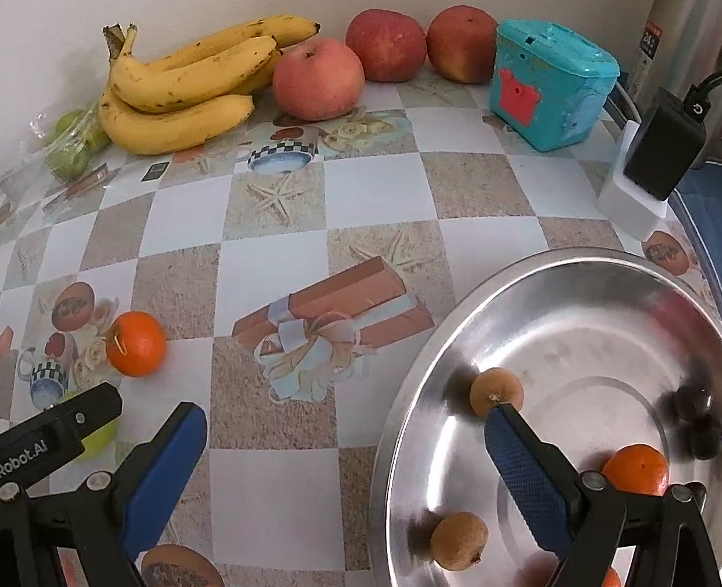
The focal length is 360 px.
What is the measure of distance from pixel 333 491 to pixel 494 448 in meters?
0.082

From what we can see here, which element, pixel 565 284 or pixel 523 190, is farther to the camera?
pixel 523 190

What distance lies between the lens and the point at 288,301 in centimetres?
19.1

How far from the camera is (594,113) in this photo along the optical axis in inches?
8.19

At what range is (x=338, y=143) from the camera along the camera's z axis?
0.247 meters

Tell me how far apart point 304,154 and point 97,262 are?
0.179 meters

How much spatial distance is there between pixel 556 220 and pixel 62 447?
0.281 meters

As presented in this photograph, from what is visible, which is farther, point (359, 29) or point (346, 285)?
point (359, 29)

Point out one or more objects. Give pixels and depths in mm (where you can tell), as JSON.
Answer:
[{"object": "kettle", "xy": [706, 18]}, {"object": "teal box", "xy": [549, 82], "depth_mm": 185}, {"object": "steel bowl", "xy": [636, 280], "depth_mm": 155}, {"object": "black charger", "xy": [659, 146]}]

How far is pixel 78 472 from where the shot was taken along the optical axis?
14.9 cm

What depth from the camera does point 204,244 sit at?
21.2 centimetres

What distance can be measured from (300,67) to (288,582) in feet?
1.047

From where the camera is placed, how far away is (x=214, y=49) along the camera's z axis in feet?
0.804

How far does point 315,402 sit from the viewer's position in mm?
167

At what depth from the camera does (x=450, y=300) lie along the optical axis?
0.610 feet

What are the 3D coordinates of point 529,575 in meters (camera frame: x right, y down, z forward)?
(0.084, 0.134, 0.118)

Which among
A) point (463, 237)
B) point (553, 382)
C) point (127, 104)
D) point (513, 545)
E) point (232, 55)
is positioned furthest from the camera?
point (127, 104)

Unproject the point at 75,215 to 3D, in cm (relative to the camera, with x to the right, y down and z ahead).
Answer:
(-26.1, -7.6, 24.6)
